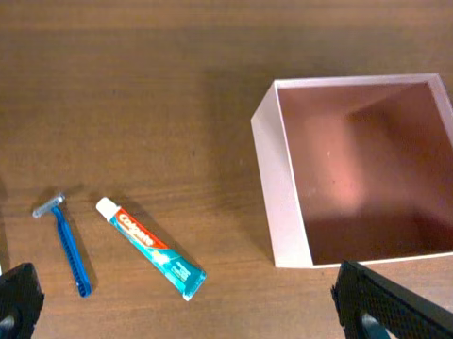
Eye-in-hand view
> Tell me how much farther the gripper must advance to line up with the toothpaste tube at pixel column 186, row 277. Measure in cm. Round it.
Approximately 18 centimetres.
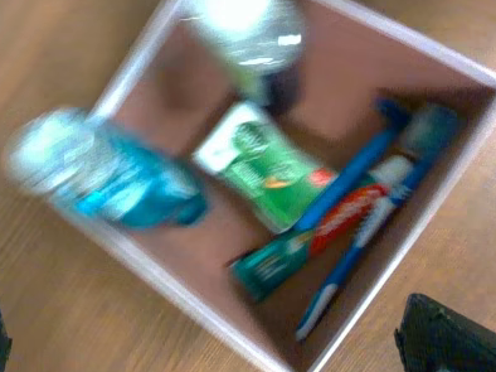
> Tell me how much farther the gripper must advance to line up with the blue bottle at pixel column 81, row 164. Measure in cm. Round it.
Approximately 8 centimetres.
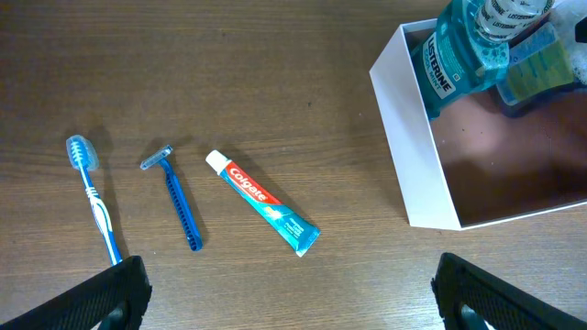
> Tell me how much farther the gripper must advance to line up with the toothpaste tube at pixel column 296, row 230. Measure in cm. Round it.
Approximately 18 centimetres.
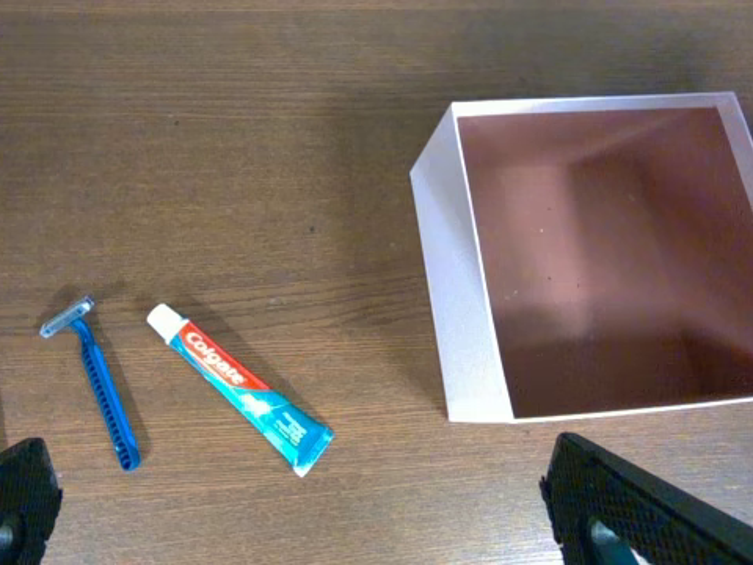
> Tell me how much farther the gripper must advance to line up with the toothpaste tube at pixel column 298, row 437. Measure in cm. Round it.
Approximately 18 centimetres.
